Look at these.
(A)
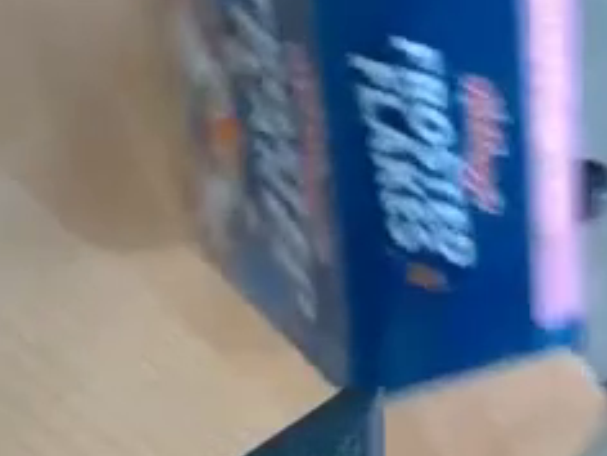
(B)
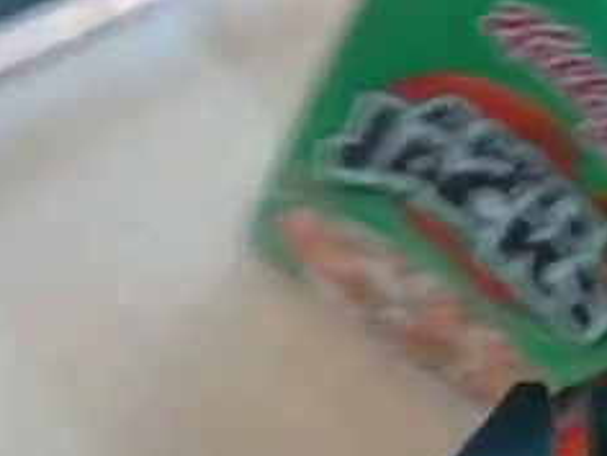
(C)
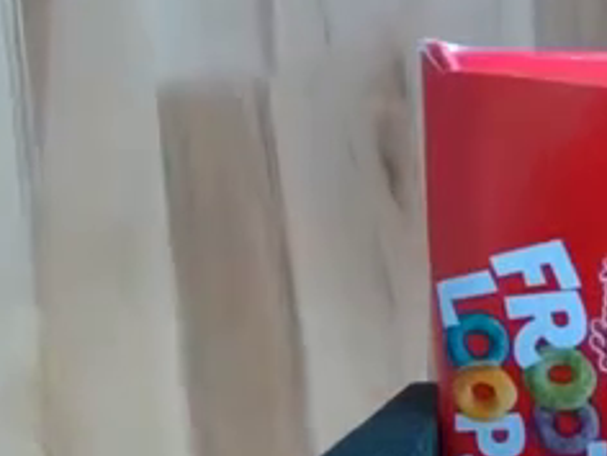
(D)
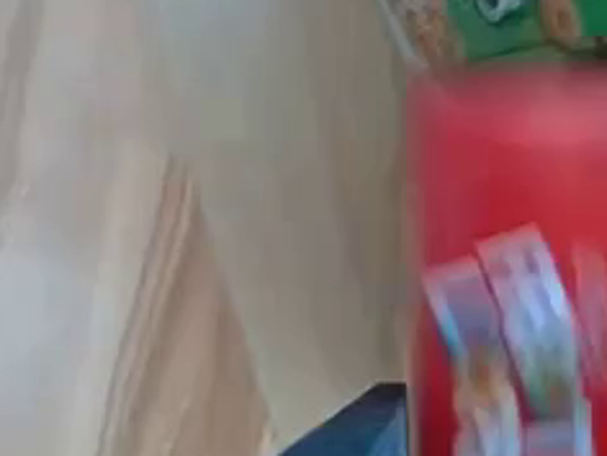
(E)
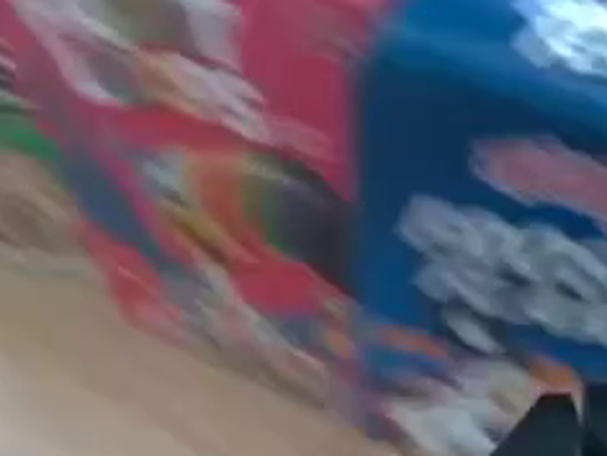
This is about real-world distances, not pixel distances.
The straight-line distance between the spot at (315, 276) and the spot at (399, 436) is 49 millimetres.
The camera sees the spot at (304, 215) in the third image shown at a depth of 296 millimetres.
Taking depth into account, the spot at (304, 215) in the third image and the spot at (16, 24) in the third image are 117 millimetres apart.
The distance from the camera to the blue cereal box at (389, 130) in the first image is 122 millimetres.
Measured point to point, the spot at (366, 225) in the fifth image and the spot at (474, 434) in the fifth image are 55 millimetres apart.
